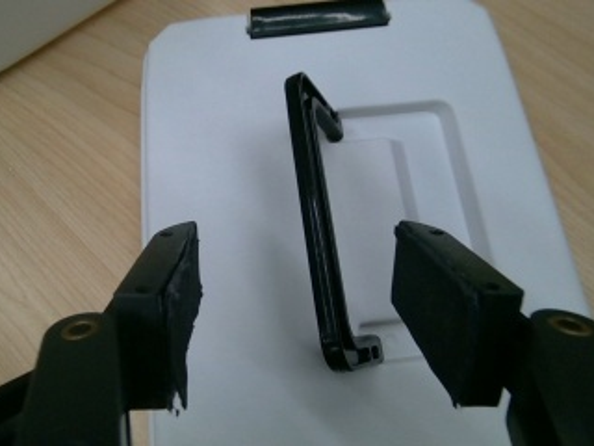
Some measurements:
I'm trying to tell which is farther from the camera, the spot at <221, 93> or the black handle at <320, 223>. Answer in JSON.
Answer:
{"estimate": "spot at <221, 93>"}
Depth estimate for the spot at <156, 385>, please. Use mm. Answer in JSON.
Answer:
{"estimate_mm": 70}
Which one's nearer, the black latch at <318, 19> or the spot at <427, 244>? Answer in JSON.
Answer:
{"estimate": "spot at <427, 244>"}
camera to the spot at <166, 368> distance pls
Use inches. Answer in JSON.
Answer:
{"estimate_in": 2.7}
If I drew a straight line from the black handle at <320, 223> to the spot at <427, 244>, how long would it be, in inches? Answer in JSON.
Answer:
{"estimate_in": 1.8}
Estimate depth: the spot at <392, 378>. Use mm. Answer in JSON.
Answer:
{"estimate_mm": 158}
